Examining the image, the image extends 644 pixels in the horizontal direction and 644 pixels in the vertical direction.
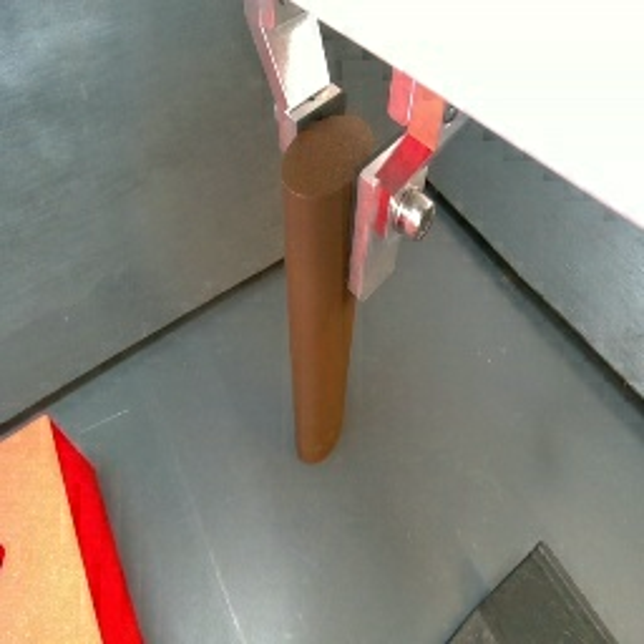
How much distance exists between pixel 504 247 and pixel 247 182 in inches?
7.68

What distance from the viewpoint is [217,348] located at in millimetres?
271

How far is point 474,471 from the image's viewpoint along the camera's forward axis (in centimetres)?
23.0

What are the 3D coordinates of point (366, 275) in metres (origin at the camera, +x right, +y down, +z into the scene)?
(0.017, -0.012, 0.131)

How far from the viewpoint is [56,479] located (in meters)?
0.178

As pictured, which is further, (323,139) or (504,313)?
(504,313)

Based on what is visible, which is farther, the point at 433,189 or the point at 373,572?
the point at 433,189

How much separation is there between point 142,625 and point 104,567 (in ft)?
0.107

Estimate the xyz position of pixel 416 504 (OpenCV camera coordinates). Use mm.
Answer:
(57, 76, 222)

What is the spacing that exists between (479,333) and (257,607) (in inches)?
7.61

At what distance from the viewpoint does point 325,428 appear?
0.690ft

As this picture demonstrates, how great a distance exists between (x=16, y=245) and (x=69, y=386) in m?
0.072

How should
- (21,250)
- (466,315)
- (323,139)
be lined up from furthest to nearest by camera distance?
(466,315), (21,250), (323,139)

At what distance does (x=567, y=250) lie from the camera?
27.1 centimetres

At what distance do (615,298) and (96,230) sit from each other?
1.096ft

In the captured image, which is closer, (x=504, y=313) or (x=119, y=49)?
(x=119, y=49)

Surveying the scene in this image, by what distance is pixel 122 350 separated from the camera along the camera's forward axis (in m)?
0.260

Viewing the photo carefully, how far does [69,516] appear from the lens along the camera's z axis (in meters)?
0.170

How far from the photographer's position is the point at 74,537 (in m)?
0.166

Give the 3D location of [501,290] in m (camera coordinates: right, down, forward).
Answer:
(0.140, -0.019, 0.293)

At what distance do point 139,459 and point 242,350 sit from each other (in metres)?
0.081

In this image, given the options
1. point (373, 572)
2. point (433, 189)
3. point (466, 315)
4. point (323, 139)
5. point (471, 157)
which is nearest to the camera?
point (323, 139)

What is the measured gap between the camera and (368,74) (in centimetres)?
31.1
